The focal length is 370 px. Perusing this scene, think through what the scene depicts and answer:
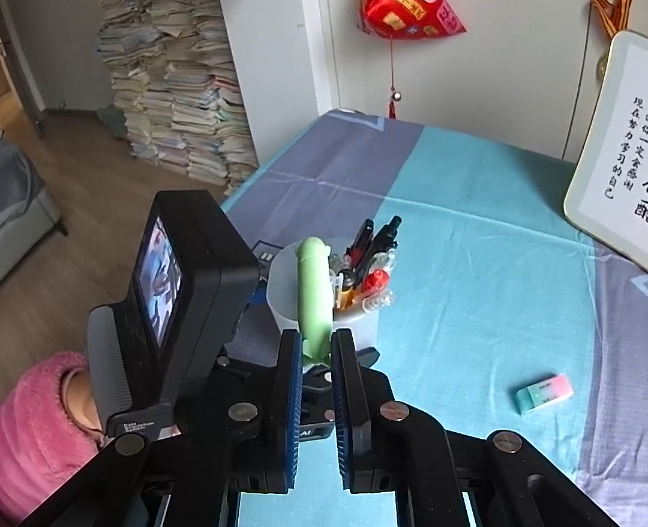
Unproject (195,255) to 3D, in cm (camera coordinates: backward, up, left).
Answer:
(-14.0, 0.3, 5.1)

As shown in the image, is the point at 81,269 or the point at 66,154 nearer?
the point at 81,269

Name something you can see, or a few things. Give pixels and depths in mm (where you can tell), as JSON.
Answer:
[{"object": "cup", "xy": [366, 320], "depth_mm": 218}, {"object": "teal-and-pink eraser", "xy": [546, 390], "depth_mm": 238}, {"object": "pink sleeve", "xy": [36, 410]}]

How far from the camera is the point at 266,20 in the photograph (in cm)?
67.1

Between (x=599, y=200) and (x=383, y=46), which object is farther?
(x=383, y=46)

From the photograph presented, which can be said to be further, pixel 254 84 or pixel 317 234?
pixel 254 84

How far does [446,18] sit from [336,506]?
68.3 centimetres

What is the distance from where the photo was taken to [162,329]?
145mm

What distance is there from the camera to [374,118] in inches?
21.82

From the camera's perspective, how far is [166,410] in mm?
152

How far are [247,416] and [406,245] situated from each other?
31.4 cm

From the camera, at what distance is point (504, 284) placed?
1.056 feet

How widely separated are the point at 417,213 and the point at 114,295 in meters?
1.026

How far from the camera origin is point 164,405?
150mm

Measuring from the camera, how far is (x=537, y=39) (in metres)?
0.481

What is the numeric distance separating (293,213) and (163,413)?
0.297m

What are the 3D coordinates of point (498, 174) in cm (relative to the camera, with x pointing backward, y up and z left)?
(-43.0, 11.1, -22.6)

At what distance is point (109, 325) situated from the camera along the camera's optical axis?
18.4 centimetres
